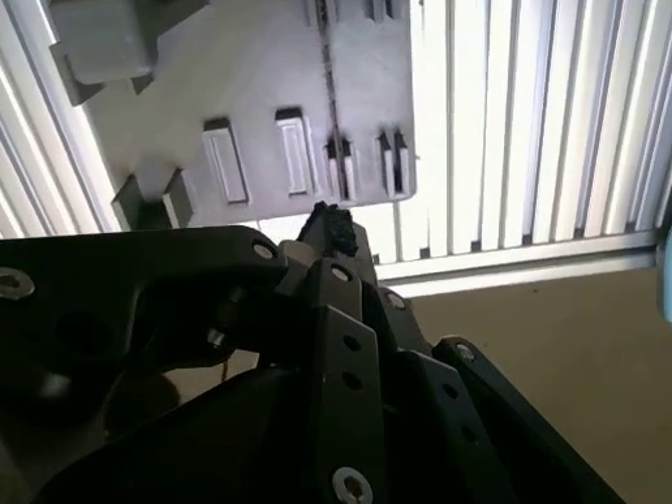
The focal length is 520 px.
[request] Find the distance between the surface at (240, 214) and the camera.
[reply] It's roughly 36.6cm from the lens.
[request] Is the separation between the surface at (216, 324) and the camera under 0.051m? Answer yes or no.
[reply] No.
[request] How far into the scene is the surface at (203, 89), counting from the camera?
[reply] About 32.0cm.
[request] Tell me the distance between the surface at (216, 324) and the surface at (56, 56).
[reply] That's roughly 24.3cm.
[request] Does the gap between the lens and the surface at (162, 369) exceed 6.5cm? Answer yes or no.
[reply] Yes.
